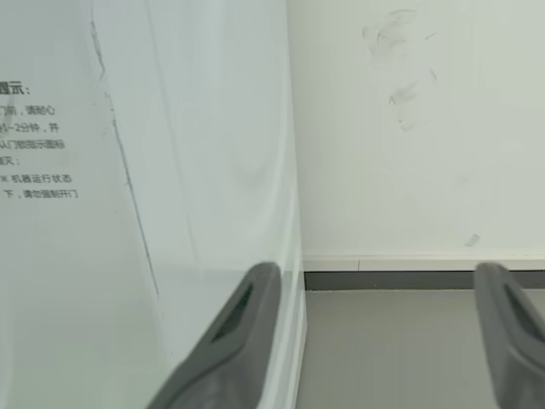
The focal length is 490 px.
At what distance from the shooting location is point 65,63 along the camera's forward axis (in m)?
0.193

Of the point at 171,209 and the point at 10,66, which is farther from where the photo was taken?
the point at 171,209

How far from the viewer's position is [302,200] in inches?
35.21

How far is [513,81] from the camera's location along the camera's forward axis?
729mm

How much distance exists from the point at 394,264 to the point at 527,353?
2.770 feet

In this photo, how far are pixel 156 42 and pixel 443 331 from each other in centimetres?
71.1

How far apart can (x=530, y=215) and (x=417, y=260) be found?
21.9 centimetres

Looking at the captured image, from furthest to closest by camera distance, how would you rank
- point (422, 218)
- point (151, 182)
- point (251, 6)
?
1. point (422, 218)
2. point (251, 6)
3. point (151, 182)

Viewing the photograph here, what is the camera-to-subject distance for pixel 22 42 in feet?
0.630

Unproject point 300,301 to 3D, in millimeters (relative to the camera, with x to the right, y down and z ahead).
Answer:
(44, 152, 772)

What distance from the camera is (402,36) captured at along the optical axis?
0.745 m

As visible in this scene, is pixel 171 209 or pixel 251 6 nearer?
pixel 171 209

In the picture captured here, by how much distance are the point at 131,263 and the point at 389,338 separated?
25.95 inches

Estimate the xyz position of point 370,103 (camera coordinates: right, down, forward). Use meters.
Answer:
(0.158, -0.163, 0.796)

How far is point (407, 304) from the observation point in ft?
2.891

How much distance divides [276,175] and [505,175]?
444mm

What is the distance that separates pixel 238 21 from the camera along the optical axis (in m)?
0.400

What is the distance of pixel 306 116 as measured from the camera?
2.725ft

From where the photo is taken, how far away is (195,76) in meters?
0.295

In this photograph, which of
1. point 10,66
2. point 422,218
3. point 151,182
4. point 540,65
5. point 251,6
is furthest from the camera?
point 422,218

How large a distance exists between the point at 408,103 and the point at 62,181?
2.165 ft

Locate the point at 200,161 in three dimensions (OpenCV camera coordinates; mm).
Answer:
(-40, -24, 302)

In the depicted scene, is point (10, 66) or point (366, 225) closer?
point (10, 66)
